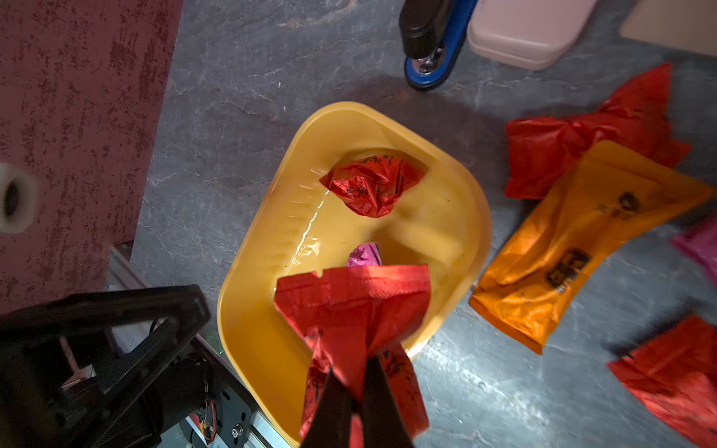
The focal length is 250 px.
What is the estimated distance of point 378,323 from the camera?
0.078 meters

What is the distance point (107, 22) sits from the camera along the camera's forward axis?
14.45 inches

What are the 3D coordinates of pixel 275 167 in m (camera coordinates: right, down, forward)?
(-0.093, -0.061, 0.300)

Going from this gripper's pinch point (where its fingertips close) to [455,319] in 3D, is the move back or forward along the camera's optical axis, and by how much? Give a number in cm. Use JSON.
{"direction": "forward", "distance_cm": 11.8}

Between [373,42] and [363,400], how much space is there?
274 millimetres

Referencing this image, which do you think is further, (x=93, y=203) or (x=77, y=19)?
(x=93, y=203)

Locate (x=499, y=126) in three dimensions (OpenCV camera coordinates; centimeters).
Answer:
(11.6, -7.1, 20.0)

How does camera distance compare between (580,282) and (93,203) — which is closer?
(580,282)

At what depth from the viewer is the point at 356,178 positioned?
20.4 centimetres

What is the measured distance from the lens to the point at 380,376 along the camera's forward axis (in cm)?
7.7

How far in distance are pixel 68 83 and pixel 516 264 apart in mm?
594

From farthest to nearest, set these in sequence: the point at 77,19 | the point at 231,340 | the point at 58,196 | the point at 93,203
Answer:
1. the point at 93,203
2. the point at 58,196
3. the point at 77,19
4. the point at 231,340

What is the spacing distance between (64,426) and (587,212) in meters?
0.265

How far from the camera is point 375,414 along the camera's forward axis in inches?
2.48

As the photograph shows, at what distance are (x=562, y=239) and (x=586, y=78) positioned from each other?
0.360 ft

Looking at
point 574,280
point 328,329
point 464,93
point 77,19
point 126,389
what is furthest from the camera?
point 77,19

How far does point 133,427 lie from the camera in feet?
0.803

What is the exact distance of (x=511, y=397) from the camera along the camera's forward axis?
0.642 ft

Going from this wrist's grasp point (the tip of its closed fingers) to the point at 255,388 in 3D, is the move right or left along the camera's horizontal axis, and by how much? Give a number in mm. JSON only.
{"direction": "left", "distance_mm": 88}

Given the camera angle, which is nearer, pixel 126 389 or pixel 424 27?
pixel 126 389

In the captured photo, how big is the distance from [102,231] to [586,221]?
66.8 centimetres

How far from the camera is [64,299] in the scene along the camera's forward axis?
0.100 metres

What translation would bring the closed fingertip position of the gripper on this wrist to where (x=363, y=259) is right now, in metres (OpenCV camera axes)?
(0.007, -0.022, 0.108)

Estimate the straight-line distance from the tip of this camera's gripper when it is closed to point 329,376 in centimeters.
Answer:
1.9

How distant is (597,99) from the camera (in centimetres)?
17.5

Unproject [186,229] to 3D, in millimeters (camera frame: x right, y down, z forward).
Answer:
(-249, 11, 375)

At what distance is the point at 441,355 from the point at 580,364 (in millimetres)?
95
